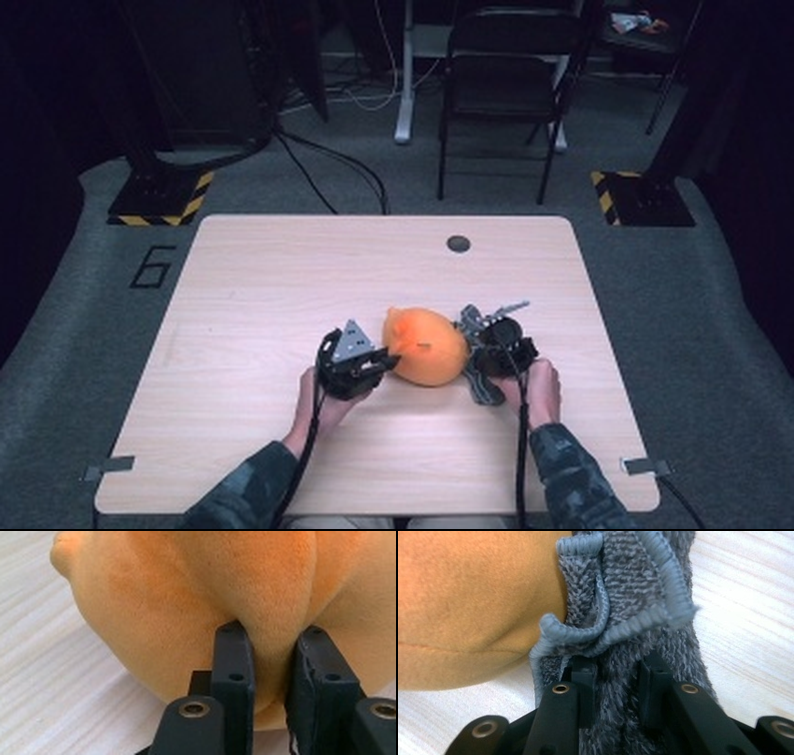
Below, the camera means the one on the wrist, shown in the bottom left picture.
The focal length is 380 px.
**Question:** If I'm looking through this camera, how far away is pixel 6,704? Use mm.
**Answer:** Depth: 180 mm.

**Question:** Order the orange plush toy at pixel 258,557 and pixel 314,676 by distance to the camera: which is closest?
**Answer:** That's pixel 314,676.

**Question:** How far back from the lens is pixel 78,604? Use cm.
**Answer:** That's 14.0 cm.

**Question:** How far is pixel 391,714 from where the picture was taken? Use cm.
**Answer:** Maybe 6.6 cm.

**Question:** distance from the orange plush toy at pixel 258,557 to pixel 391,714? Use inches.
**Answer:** Close to 2.2 in.

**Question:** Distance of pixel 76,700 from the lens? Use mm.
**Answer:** That's 178 mm.

